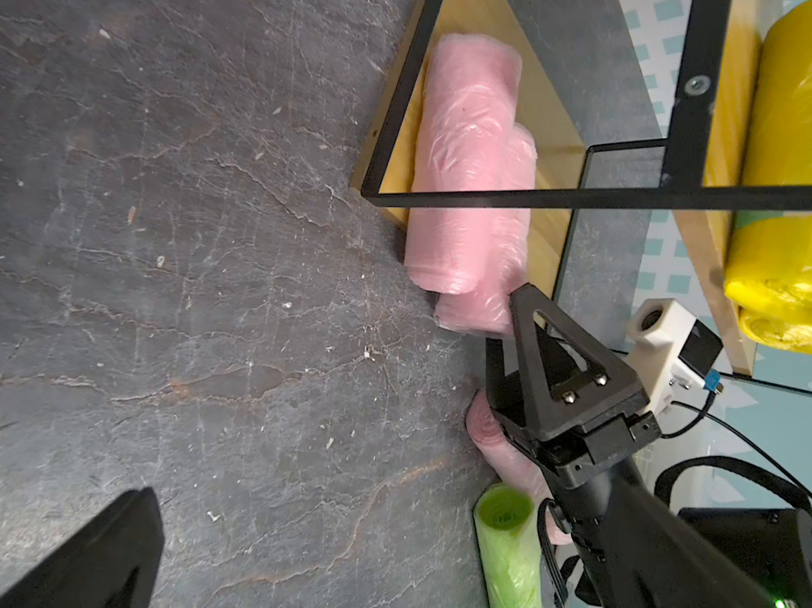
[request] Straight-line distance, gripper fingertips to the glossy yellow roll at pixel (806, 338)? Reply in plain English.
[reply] Looks like 24.7 centimeters.
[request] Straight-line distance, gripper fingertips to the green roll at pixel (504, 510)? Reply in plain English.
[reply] Looks like 37.1 centimeters.
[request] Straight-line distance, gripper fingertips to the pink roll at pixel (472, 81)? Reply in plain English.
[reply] Looks like 22.3 centimeters.
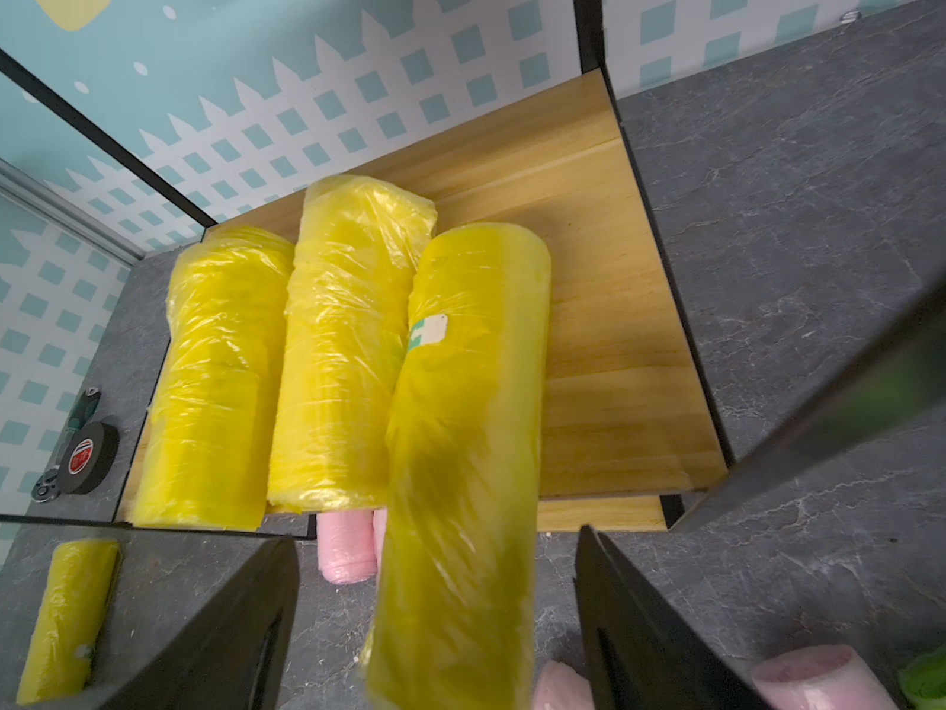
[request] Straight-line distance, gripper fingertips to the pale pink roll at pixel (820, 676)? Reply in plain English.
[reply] Looks like 21.2 centimeters.
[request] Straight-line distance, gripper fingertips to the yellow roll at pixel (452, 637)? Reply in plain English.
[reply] Looks like 1.4 centimeters.
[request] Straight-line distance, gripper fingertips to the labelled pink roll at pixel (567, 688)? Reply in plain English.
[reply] Looks like 19.7 centimeters.
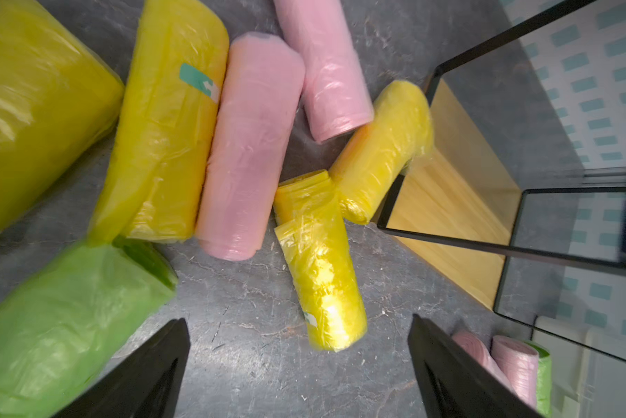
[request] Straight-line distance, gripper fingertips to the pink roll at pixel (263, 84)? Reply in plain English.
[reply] Looks like 14.0 centimeters.
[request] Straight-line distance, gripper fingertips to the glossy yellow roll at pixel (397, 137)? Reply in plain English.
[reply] Looks like 18.3 centimeters.
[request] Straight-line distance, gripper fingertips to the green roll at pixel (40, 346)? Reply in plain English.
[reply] Looks like 11.5 centimeters.
